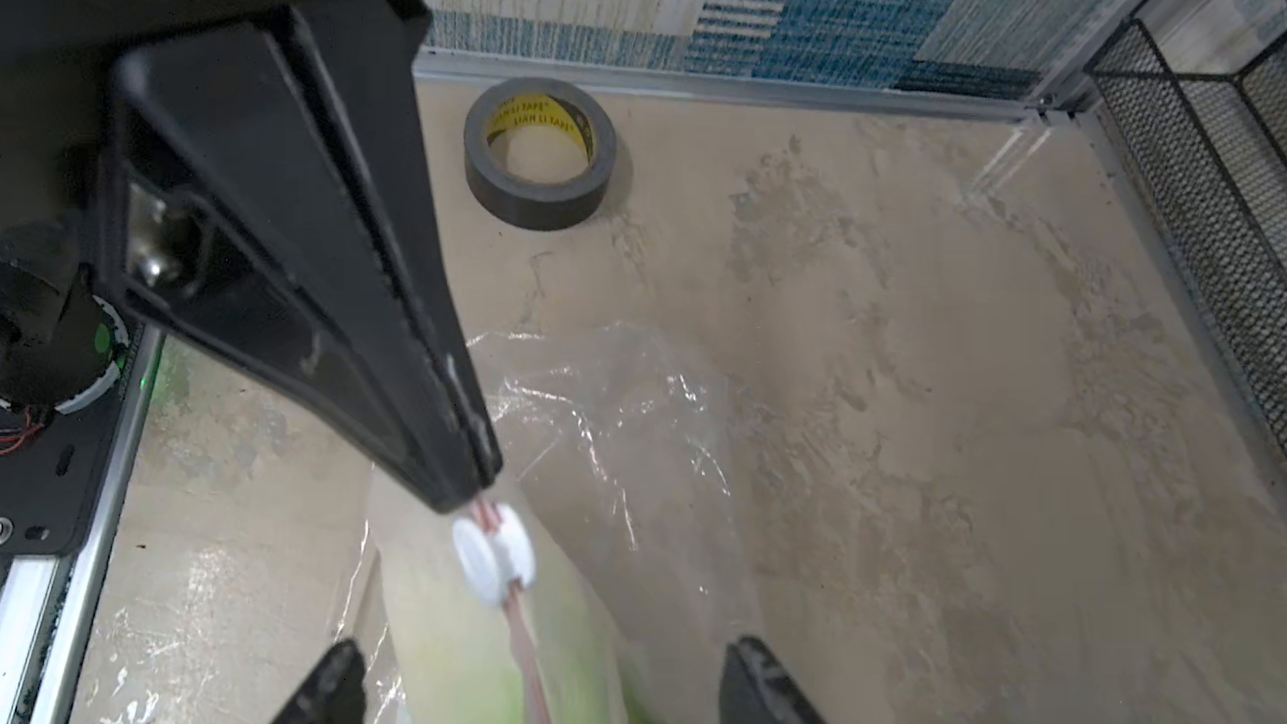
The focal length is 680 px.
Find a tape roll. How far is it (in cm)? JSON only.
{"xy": [542, 207], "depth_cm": 45.0}
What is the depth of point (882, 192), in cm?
52.5
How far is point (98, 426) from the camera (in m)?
0.367
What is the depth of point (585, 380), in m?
0.422
